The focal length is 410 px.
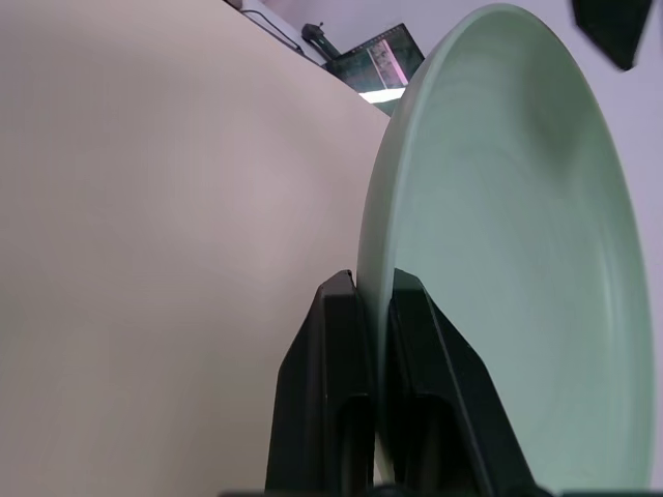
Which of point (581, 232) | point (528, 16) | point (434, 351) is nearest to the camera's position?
point (434, 351)

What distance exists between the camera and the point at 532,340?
16.4cm

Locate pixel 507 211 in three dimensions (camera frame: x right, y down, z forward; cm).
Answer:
(7.0, -1.4, 15.8)

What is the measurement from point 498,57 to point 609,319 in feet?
0.462

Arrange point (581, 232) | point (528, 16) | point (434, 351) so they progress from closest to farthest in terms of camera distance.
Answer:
1. point (434, 351)
2. point (528, 16)
3. point (581, 232)

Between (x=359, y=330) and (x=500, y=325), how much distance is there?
3.97 inches

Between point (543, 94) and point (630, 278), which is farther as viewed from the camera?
point (630, 278)

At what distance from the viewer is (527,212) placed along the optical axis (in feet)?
0.548

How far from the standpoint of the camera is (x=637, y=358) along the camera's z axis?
194mm

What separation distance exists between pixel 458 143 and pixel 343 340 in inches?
3.81

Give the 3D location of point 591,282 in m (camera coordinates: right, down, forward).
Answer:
(0.127, 0.016, 0.194)

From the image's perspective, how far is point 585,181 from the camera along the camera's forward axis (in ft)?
0.610

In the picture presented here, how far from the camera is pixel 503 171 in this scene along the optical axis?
15.6 centimetres

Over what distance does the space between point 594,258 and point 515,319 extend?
2.84 inches

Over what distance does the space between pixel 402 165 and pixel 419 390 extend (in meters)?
0.040

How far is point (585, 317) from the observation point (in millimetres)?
189

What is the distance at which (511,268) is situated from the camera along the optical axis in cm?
15.7

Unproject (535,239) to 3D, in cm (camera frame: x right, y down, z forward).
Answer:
(8.7, -0.4, 17.0)

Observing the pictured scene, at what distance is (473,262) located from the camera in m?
0.142

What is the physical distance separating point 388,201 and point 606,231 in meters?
0.173

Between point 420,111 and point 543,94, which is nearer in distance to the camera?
point 420,111

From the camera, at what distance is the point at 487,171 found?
150mm

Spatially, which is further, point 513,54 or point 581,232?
point 581,232
